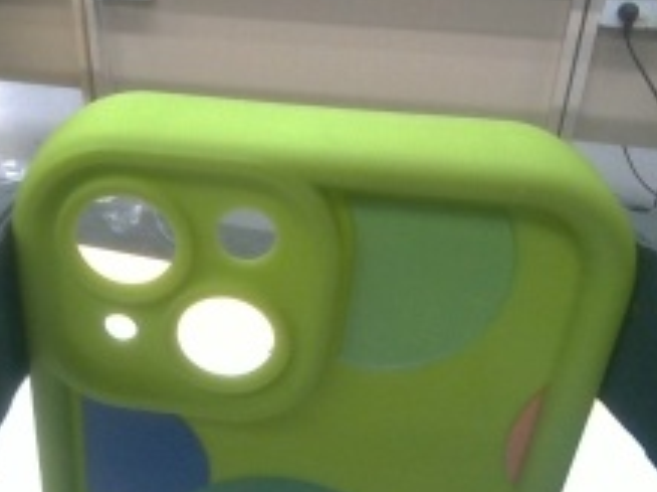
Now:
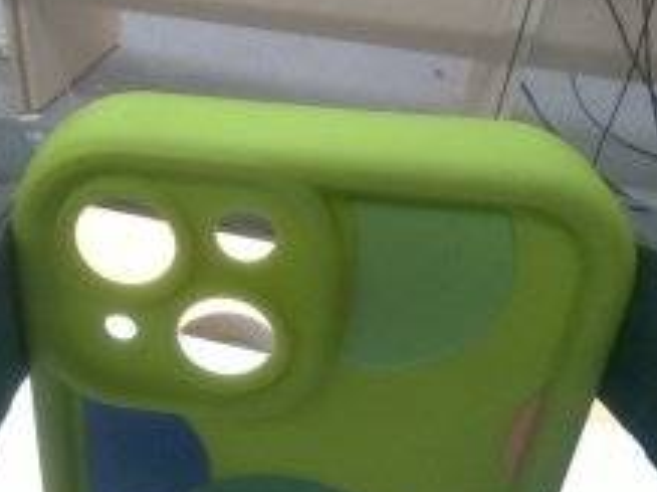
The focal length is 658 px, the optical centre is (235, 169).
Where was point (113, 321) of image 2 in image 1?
moved
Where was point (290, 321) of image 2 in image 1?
moved
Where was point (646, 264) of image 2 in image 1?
on the gripper
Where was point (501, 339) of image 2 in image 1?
moved
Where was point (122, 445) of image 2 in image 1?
moved
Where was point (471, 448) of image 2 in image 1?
moved
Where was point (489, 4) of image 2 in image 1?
[532, 83]
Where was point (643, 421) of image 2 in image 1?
on the gripper
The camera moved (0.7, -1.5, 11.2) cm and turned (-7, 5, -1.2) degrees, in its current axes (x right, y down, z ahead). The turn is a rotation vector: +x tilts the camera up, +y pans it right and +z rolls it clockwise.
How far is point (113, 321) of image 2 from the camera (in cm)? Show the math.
Match in image 1: it moved, so can't triangulate
Depth by eye ≈ 8.6 cm
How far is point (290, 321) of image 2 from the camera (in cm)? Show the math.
Match in image 1: it moved, so can't triangulate
Depth by eye ≈ 8.2 cm
